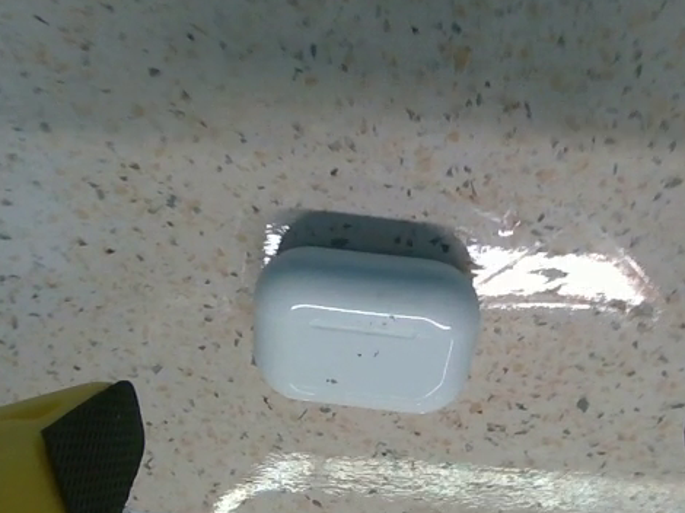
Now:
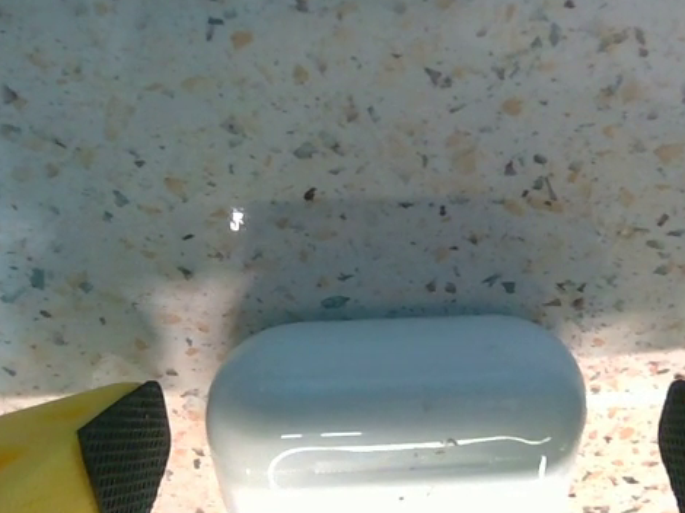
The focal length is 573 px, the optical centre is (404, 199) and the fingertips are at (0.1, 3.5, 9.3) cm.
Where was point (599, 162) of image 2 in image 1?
[502, 176]
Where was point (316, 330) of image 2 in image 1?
[326, 251]
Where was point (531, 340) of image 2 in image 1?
[450, 274]
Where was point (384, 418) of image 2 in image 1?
[354, 297]
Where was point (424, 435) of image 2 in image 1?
[376, 309]
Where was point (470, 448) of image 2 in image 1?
[402, 323]
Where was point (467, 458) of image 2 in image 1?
[400, 332]
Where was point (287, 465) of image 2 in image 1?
[297, 315]
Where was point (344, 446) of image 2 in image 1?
[330, 307]
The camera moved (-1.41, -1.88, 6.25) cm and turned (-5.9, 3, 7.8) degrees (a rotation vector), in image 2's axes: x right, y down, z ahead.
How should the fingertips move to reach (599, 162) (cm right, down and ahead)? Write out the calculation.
In image 1: (502, 176)
Lens distortion: small
Without the rotation = (502, 176) rotated by (5.9, -3, -7.8) degrees = (464, 106)
Disparity in x = 464 − 599 = -135 px
Pixels from centre = 464 − 404 = 60 px
Depth = (focal length × move right − pixels from centre × move ahead) ÷ disparity = (573 × (-1.41) − 60 × 6.25) ÷ (-135) = (-807.93 − 375) ÷ (-135) = -1182.93 ÷ (-135) = 8.8 cm
Right of the camera = (x − centre x) × depth ÷ focal length = (599 − 404) × 8.8 ÷ 573 = 3.0 cm
Down from the camera = (y − centre y) × depth ÷ focal length = (162 − 199) × 8.8 ÷ 573 = -0.6 cm
From the fingertips = (right, down, depth) − fingertips = (3.0, -0.6, 8.8) − (0.1, 3.5, 9.3) = (2.9, -4.1, -0.5) cm
Between the fingers? no
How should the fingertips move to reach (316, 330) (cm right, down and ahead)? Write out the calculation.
In image 1: (326, 251)
Lens distortion: small
Without the rotation = (326, 251) rotated by (5.9, -3, -7.8) degrees = (300, 204)
Disparity in y = 204 − 330 = -126 px
Pixels from centre = 204 − 199 = 5 px
Depth = (focal length × move down − pixels from centre × move ahead) ÷ disparity = (573 × (-1.88) − 5 × 6.25) ÷ (-126) = (-1077.24 − 31.25) ÷ (-126) = -1108.49 ÷ (-126) = 8.8 cm
Right of the camera = (x − centre x) × depth ÷ focal length = (316 − 404) × 8.8 ÷ 573 = -1.4 cm
Down from the camera = (y − centre y) × depth ÷ focal length = (330 − 199) × 8.8 ÷ 573 = 2.0 cm
From the fingertips = (right, down, depth) − fingertips = (-1.4, 2.0, 8.8) − (0.1, 3.5, 9.3) = (-1.5, -1.5, -0.5) cm
Between the fingers? maybe
